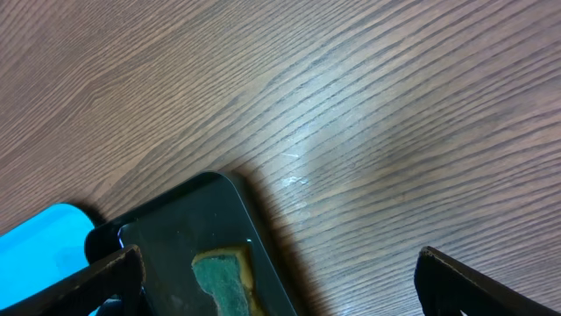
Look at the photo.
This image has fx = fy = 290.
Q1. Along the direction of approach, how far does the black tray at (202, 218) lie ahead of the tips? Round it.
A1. 17 centimeters

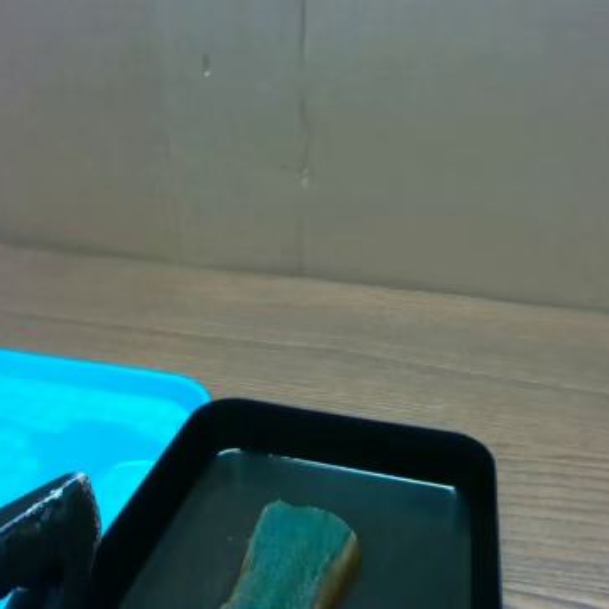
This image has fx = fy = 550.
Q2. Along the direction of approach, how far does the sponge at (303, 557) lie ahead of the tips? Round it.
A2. 12 centimeters

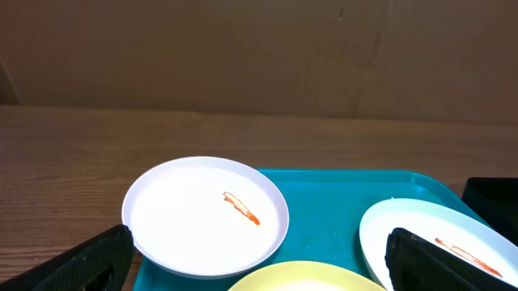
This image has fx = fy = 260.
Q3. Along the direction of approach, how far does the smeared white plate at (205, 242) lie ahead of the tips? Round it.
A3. 14 centimeters

